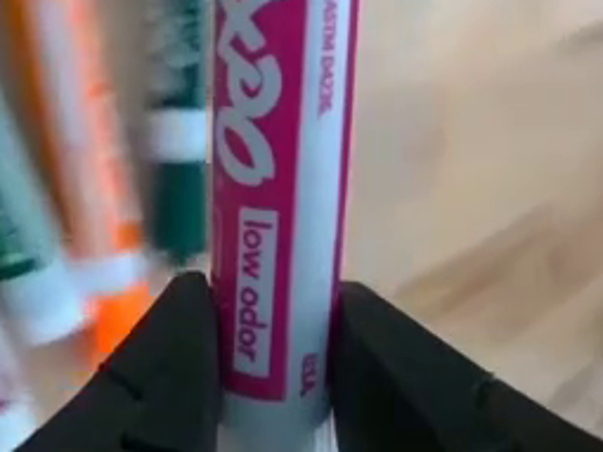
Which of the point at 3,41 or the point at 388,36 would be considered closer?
the point at 3,41

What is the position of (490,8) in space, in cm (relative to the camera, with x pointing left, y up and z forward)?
(-7.7, 9.1, 32.3)

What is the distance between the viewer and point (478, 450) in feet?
0.213

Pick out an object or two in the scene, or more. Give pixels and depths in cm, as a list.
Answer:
- pink Expo marker (277,102): 8.3 cm

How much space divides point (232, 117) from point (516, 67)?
0.285 metres

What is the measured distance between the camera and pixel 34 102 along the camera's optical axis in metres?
0.170

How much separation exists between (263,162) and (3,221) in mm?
96

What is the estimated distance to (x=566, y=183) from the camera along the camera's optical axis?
0.398 meters

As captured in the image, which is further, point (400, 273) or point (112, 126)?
point (400, 273)

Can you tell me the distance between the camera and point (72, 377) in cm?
19.6

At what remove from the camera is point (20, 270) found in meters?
0.164

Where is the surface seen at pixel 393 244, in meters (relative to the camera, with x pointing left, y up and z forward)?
(-0.034, -0.007, 0.301)

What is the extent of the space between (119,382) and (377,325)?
1.25 inches

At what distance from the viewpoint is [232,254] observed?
9.0cm

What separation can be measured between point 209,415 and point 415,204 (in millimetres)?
244

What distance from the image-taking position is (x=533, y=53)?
35.4cm

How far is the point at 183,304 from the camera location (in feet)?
0.314

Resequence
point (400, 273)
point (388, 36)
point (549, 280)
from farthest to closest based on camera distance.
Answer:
point (549, 280) → point (400, 273) → point (388, 36)
